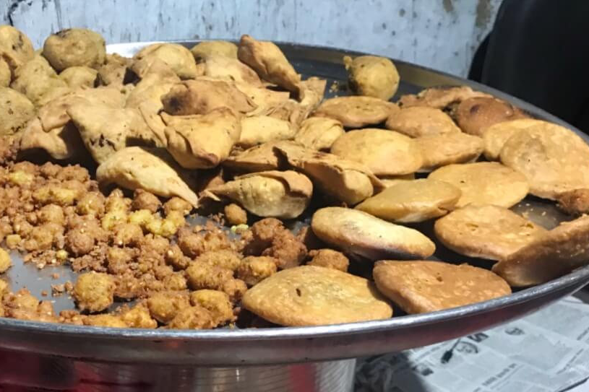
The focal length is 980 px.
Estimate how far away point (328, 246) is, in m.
0.703
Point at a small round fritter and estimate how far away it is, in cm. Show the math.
Pixel: (315, 298)
Endpoints: (242, 298), (389, 305)
Size in the image = √((389 − 242)² + (305 − 298)²) = 147 px
Real size ≈ 9.5 cm
Depth = focal length × real size / size in the image = 980 × 9.5 / 147 = 63.3 cm
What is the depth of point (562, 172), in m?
0.780
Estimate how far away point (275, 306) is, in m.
0.622
